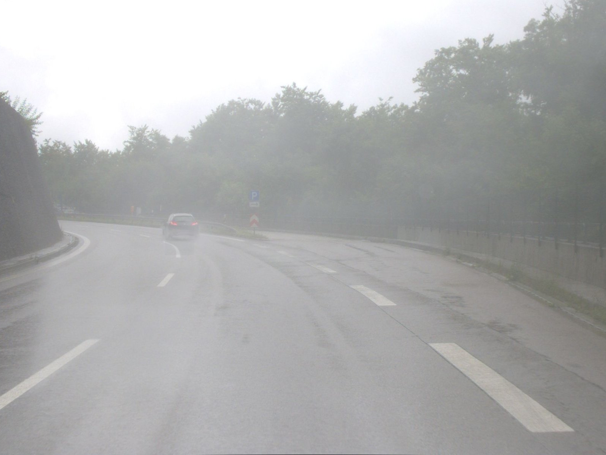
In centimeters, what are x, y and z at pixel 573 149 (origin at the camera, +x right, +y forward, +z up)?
(1144, 5480, 324)

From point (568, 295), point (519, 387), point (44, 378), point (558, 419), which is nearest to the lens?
point (558, 419)

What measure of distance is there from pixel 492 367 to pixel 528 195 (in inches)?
1714

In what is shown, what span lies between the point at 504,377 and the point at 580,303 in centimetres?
910

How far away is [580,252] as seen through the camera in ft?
87.6

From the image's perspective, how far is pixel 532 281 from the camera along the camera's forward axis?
2723 cm

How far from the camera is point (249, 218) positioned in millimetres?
73715

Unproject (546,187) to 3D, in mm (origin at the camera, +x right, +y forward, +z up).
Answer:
(10070, 53661, 1634)

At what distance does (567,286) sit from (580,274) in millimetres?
3959

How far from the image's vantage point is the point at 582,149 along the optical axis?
54.1 m

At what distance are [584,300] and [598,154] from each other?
35.8 m

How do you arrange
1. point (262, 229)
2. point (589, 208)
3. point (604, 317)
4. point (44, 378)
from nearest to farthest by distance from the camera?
point (44, 378) < point (604, 317) < point (589, 208) < point (262, 229)

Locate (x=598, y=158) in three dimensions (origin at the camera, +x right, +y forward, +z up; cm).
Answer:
(1290, 5659, 299)

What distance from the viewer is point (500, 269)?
3412 centimetres

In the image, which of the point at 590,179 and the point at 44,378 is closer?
the point at 44,378

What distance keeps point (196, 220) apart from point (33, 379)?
61.1 m

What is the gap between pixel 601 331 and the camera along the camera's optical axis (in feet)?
53.4

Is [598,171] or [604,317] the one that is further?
[598,171]

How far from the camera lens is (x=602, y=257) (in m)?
24.1

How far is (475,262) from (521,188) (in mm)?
15418

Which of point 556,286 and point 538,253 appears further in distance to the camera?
point 538,253

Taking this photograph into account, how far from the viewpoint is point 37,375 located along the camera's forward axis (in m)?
11.9

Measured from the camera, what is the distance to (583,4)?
70380 millimetres
